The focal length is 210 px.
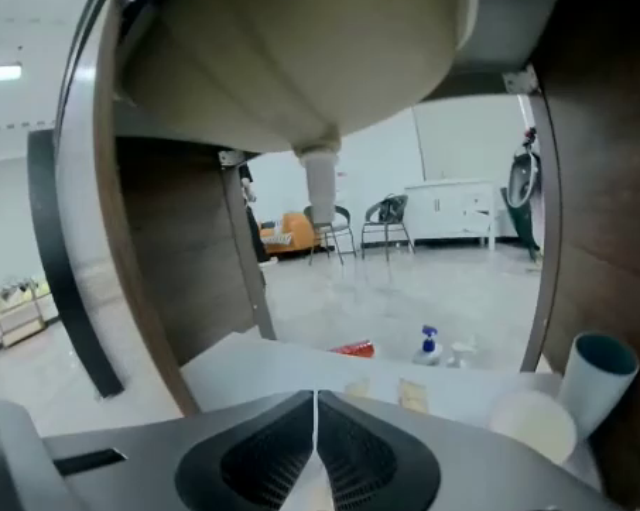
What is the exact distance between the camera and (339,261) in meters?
2.515

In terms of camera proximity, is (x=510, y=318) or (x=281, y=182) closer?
(x=510, y=318)

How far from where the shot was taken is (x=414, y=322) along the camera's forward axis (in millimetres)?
891

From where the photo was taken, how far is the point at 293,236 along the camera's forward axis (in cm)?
300.3

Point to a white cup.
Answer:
(533, 424)

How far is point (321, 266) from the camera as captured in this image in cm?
241.9

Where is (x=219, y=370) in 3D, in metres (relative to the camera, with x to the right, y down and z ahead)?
(-0.214, 0.238, 0.385)

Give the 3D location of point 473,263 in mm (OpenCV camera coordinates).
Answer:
(1333, 35, 1624)

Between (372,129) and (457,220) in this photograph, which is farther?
(372,129)

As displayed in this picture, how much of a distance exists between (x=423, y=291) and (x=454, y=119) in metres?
2.652

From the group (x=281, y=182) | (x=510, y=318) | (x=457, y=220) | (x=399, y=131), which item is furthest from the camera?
(x=281, y=182)

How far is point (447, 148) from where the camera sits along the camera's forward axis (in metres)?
2.521

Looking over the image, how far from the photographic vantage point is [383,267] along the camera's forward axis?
195.7cm

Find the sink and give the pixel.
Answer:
(298, 37)

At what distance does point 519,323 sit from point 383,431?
1.047 m

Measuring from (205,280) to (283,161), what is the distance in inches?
133.11

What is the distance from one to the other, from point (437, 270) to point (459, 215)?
3.275 feet

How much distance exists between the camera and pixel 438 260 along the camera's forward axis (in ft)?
6.182

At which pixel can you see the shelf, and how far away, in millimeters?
[243, 353], 441 millimeters

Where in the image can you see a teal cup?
[596, 376]

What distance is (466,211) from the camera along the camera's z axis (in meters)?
2.098
